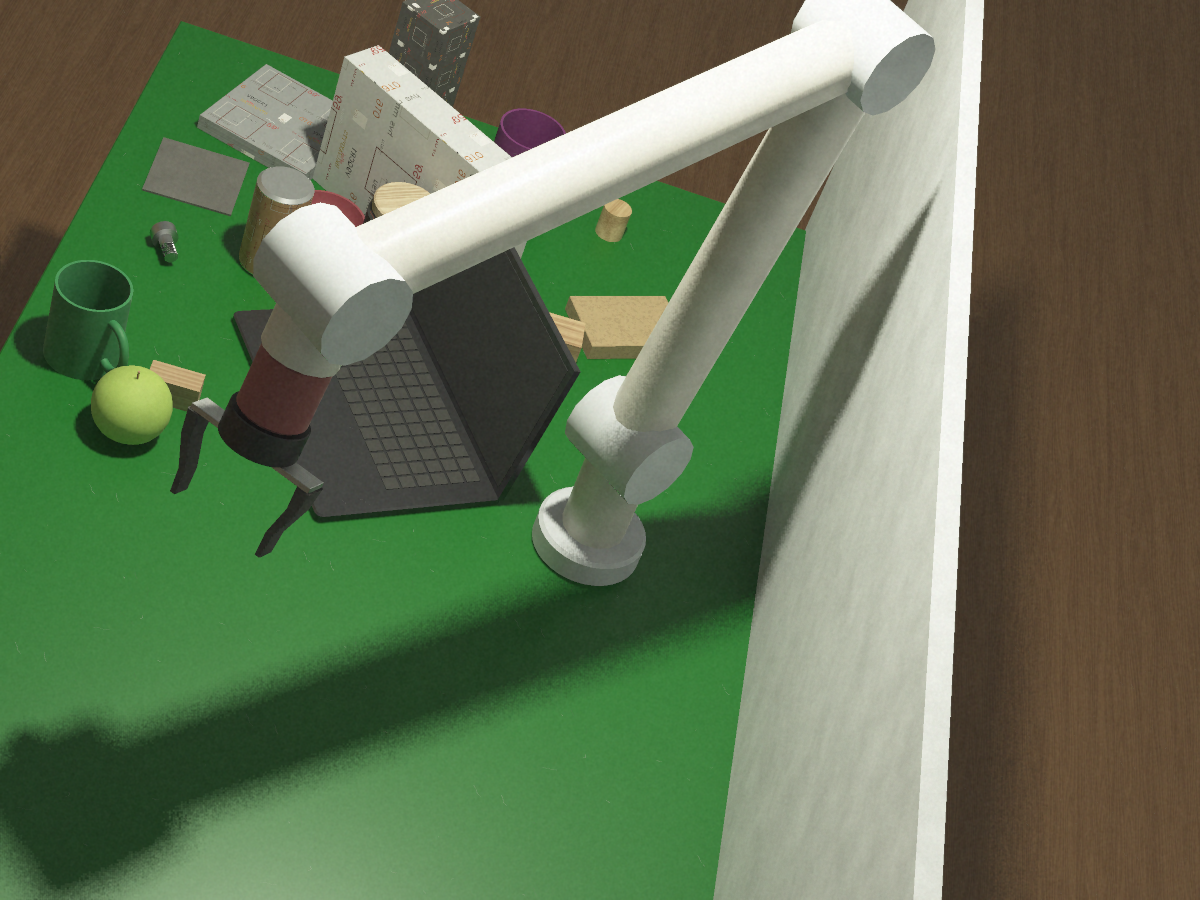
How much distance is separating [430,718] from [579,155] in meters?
0.62

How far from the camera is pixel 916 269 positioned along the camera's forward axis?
2279 millimetres

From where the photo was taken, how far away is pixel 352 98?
277.6cm

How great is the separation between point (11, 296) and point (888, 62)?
1881mm

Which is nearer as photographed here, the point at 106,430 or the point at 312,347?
the point at 312,347

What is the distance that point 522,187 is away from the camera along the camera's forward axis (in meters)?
1.99

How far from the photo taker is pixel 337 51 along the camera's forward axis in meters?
4.32

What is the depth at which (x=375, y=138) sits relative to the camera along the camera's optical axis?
277.5cm

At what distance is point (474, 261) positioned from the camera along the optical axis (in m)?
1.99

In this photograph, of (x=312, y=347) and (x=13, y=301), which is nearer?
(x=312, y=347)

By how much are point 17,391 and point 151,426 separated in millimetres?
161

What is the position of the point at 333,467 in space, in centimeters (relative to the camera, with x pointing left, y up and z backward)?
(28.6, -1.9, -252.1)

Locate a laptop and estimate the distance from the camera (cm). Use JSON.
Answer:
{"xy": [438, 399], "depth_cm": 264.4}

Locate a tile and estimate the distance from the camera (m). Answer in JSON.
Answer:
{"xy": [196, 176], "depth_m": 2.815}

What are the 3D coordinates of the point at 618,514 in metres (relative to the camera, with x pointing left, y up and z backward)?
(-0.020, -0.068, -2.483)

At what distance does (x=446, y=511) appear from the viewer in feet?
8.33

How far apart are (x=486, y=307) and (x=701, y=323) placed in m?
0.35

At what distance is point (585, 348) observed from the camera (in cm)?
279.2

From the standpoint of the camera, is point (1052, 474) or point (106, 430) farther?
point (1052, 474)
